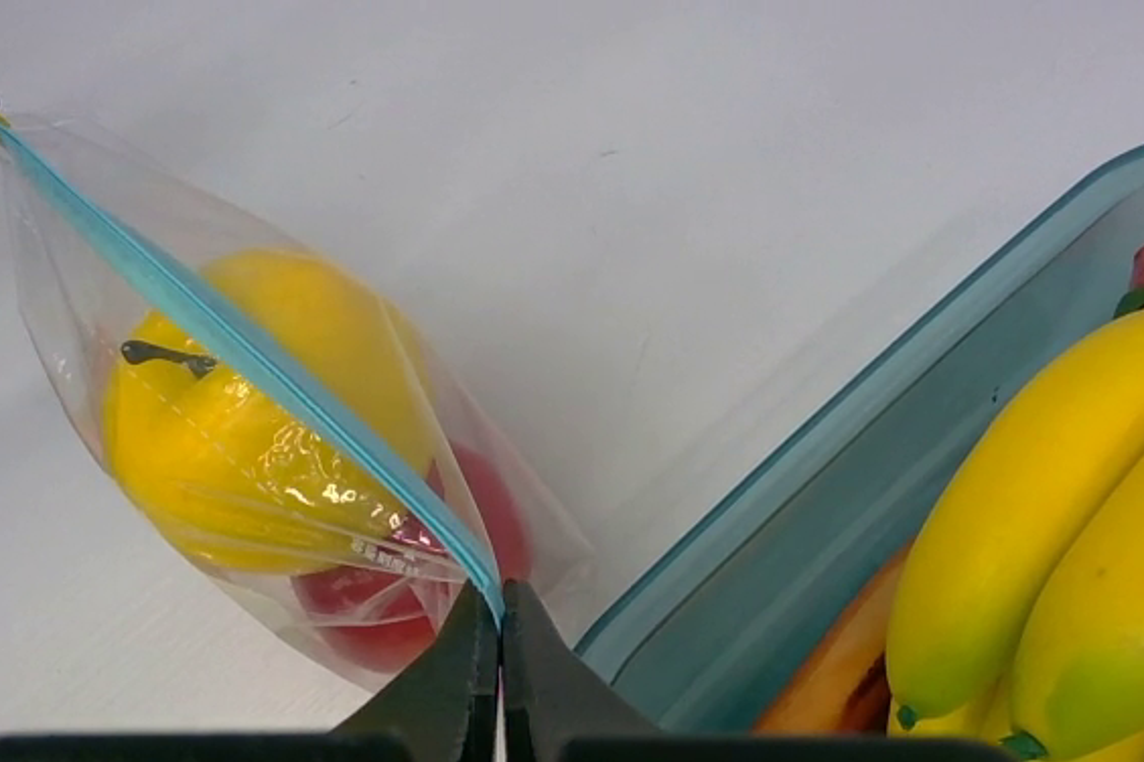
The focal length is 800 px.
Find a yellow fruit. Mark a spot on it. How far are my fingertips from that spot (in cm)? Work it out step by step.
Where the fingertips would meet: at (499, 598), depth ≈ 14.9 cm
Yellow fruit: at (1071, 434), depth ≈ 19.0 cm
Forward = object depth - fingertip depth = 19.0 - 14.9 = 4.1 cm
Right of the fingertips ≈ 13.8 cm
Down from the fingertips ≈ -3.4 cm
Total distance = √(forward² + right² + down²) = √(4.1² + 13.8² + (-3.4)²) = 14.8 cm
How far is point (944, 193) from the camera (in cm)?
36.8
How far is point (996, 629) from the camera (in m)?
0.184
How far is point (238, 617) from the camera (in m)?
0.332
